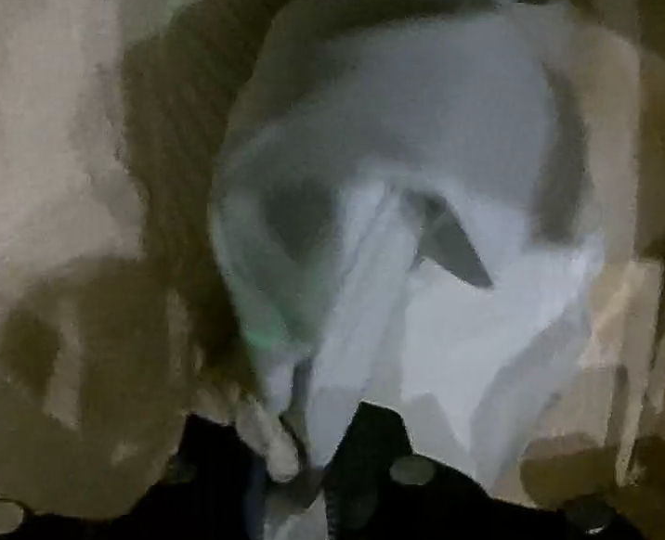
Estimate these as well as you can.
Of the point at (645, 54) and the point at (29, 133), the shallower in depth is the point at (29, 133).
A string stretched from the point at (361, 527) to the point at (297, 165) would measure 48mm.
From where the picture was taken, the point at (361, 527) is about 72mm away.
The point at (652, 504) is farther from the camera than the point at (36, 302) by 117mm.
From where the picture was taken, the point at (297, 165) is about 66mm away.
